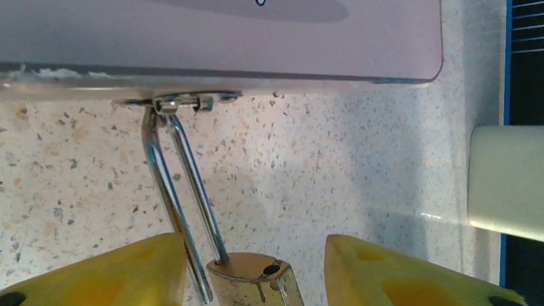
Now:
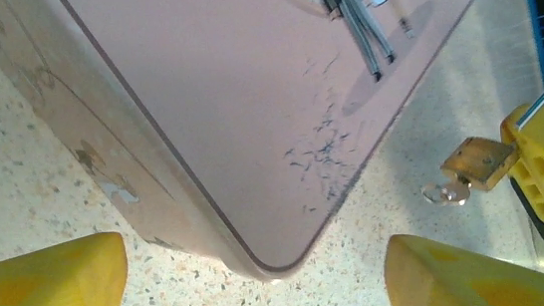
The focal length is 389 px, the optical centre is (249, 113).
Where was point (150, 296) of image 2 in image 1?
out of view
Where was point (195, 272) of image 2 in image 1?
[72, 161]
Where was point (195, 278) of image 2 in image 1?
[71, 169]
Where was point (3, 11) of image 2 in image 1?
out of view
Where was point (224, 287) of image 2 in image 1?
[112, 187]
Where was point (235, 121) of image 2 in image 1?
out of view
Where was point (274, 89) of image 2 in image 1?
out of view
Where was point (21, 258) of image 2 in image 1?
on the gripper
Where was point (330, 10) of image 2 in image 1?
out of view
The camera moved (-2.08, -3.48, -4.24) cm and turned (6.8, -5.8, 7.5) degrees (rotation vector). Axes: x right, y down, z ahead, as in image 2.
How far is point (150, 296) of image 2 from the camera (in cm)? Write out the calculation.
Same point in image 1: out of view, so can't triangulate
Depth ≈ 17.2 cm
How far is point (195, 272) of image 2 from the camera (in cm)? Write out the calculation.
Same point in image 1: (72, 161)
Lens distortion: small
Corrected for the turn = (72, 161) rotated by (-6.8, 5.8, -7.5) degrees = (124, 226)
Shift in x = 124 - 195 = -71 px
Pixels from centre = 124 - 249 = -125 px
Depth = (focal length × move right - pixels from centre × move ahead) / shift = (389 × (-2.08) - (-125) × (-4.24)) / (-71) = (-809.12 - 530) / (-71) = -1339.12 / (-71) = 18.9 cm
